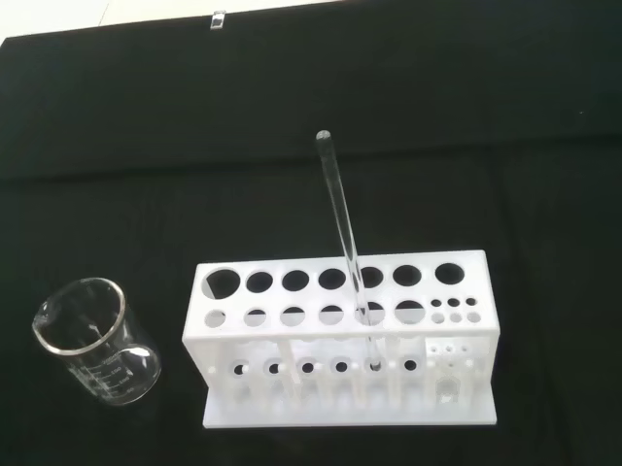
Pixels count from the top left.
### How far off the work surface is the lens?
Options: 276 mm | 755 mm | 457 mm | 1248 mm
457 mm

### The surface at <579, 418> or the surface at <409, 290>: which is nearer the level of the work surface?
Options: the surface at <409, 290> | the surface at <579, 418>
the surface at <579, 418>

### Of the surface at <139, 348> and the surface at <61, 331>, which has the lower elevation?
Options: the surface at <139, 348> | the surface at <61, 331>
the surface at <139, 348>

